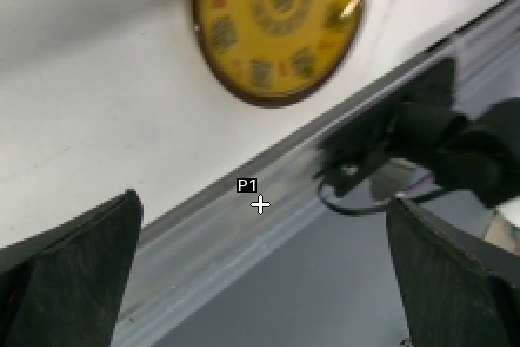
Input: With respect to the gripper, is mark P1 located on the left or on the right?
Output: left
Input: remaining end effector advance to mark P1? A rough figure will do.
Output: approx. 12 cm
